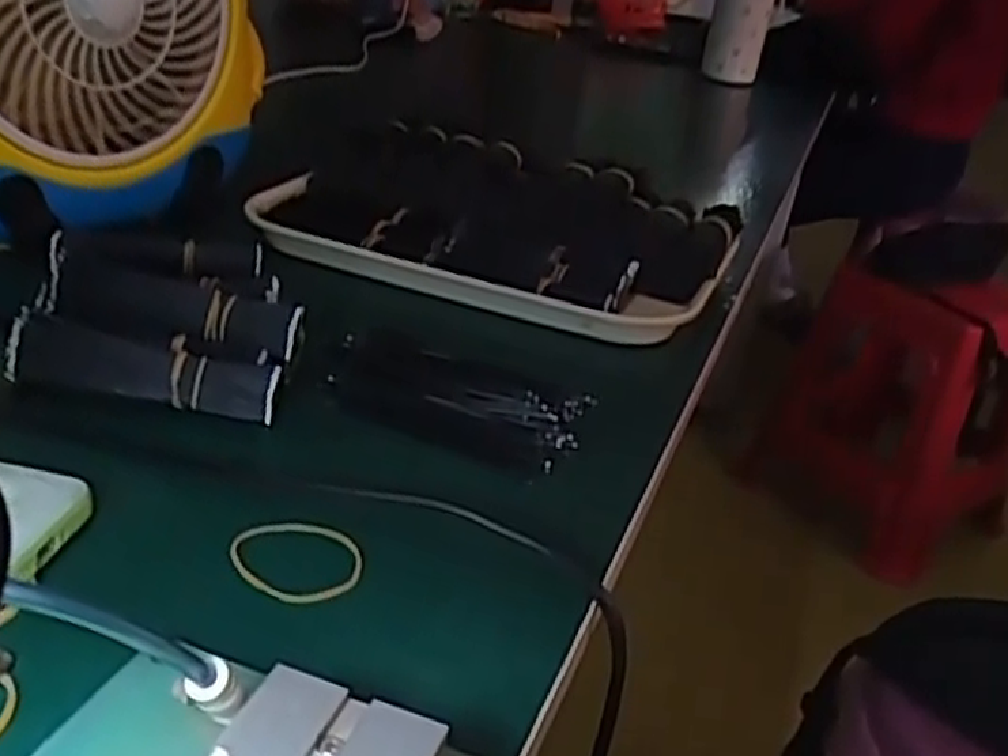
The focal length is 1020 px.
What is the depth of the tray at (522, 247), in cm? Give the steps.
Opposite edges: (246, 200), (701, 313)
True size ≈ 30.9 cm
Apparent size = sqrt((701 - 246)^2 + (313 - 200)^2) = 469 px
Distance = focal length * true size / apparent size = 1020 * 30.9 / 469 = 67.2 cm
